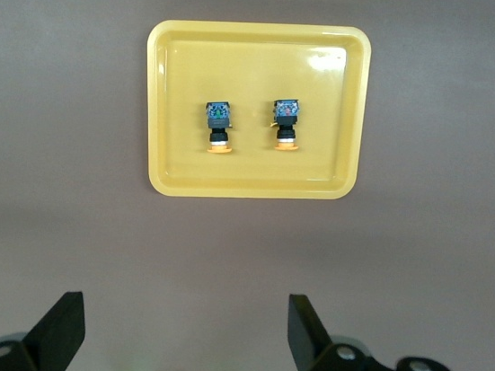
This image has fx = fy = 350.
Question: does the gripper need to shift left to line up with the yellow tray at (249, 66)
(yes/no)
Answer: no

Question: Question for the scene: gripper goes 30 cm ahead in its facing direction — is the yellow tray still beyond it? (yes/no)
Answer: yes

Question: For pointing straight at the yellow tray, is the needed shift up or down in the camera frame?
Answer: up

